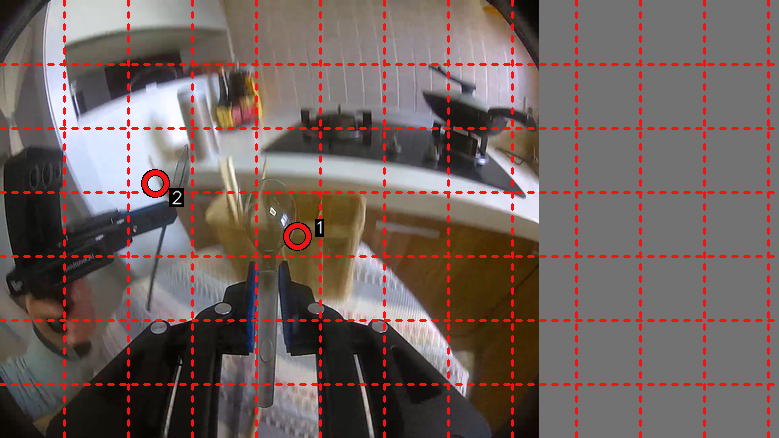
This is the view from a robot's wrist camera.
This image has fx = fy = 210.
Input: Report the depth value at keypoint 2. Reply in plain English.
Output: 593 millimeters.
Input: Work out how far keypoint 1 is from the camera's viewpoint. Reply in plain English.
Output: Its depth is about 222 millimeters.
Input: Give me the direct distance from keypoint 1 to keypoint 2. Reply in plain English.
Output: Looks like 559 millimeters.
